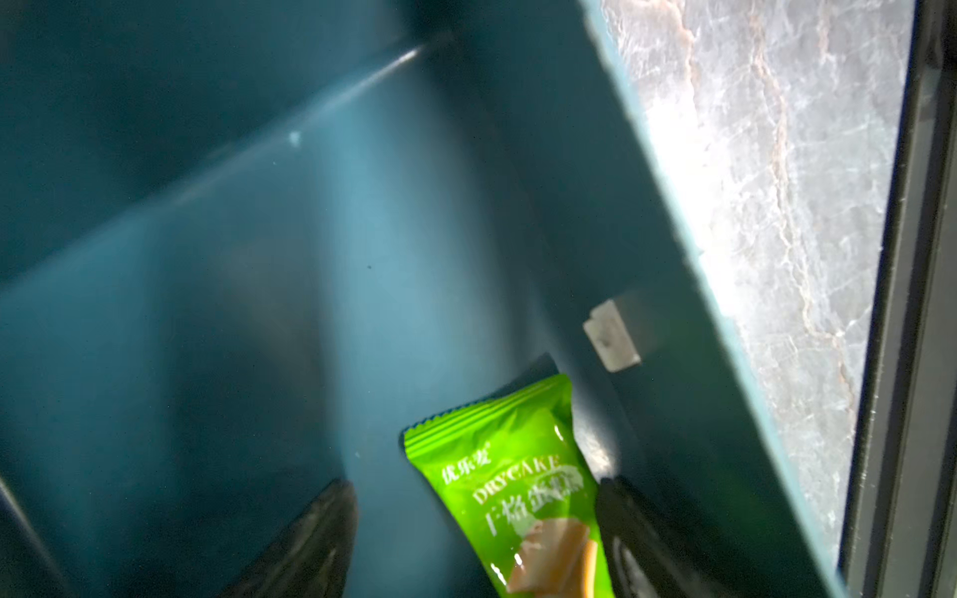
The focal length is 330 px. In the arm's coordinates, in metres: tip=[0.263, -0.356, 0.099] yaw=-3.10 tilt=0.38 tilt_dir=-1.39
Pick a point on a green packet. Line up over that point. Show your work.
Green packet: pixel (518, 481)
Going straight down, the gripper lands at: (477, 468)
Gap right in the picture ≈ 0.013 m
Gap up in the picture ≈ -0.004 m
Picture right, in the arm's axes = (cos(yaw), sin(yaw)) = (cos(-3.10), sin(-3.10)) = (-0.999, -0.042)
Picture up, in the arm's axes = (-sin(yaw), cos(yaw)) = (0.042, -0.999)
Move = gap right × picture right + gap up × picture up = 0.013 × (-0.999, -0.042) + (-0.004) × (0.042, -0.999) = (-0.013, 0.003) m
Target = tip + move = (0.263, -0.356) + (-0.013, 0.003) = (0.250, -0.353) m
Length of the move = √((-0.013)² + 0.003²) = 0.013 m
Lined up before the move (within 0.02 m)? 0.013 < 0.02, so yes
